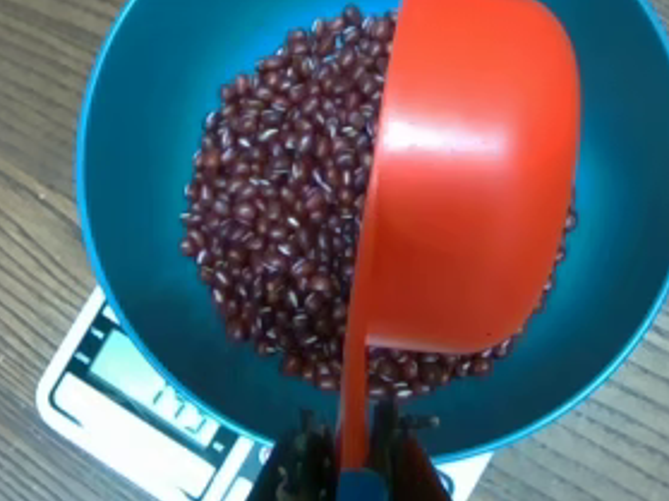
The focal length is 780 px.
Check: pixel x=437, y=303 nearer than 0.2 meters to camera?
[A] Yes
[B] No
[A]
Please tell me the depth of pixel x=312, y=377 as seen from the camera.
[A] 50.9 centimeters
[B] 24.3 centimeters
[B]
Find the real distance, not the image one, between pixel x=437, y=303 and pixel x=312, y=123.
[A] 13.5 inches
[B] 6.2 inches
[B]
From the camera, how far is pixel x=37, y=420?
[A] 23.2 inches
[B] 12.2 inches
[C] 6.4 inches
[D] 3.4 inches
[B]
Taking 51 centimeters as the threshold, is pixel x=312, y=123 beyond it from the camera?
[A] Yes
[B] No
[B]
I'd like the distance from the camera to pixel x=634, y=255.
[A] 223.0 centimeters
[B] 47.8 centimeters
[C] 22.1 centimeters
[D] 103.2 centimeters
[C]
